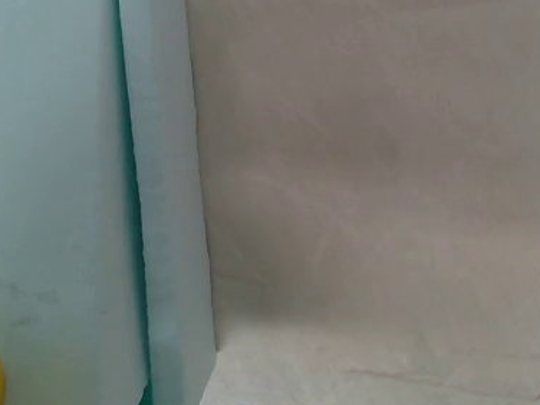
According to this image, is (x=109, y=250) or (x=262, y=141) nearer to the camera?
(x=109, y=250)

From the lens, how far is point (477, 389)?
5.97 inches

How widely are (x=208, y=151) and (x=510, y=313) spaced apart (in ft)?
0.294

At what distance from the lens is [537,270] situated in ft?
0.478

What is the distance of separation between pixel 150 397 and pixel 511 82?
113mm

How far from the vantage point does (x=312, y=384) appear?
0.157 metres

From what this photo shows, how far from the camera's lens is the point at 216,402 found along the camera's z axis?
0.530 feet

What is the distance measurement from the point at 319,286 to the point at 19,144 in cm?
8.4

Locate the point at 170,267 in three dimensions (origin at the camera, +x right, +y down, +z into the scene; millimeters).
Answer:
(-20, 13, 118)

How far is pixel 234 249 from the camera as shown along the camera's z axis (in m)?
0.155

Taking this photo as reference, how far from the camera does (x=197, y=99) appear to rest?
152mm

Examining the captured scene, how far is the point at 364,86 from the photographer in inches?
5.73

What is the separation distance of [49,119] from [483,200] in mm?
105

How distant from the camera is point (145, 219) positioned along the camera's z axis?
0.116 m

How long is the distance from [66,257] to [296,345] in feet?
0.248

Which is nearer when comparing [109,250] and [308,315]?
[109,250]

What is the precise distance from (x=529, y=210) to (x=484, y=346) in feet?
0.123

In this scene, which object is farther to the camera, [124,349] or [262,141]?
[262,141]

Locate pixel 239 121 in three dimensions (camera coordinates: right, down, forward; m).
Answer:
(-0.008, -0.022, 0.151)

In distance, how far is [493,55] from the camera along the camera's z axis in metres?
0.140

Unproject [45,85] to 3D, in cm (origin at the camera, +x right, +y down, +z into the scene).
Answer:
(-4.2, -2.2, 10.4)
